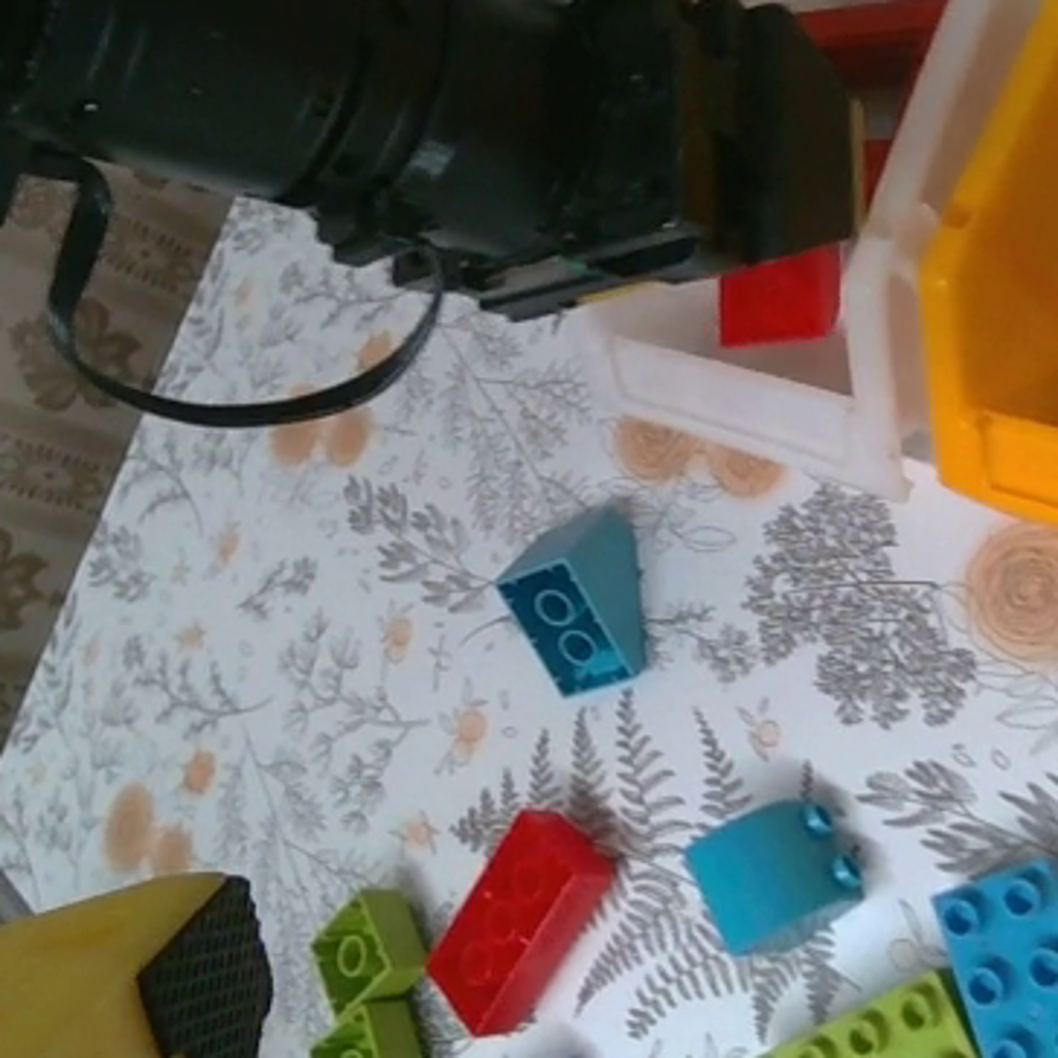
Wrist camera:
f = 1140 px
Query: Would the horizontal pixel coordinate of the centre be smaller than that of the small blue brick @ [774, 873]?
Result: yes
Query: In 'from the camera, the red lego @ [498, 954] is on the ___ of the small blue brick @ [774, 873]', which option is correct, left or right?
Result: left
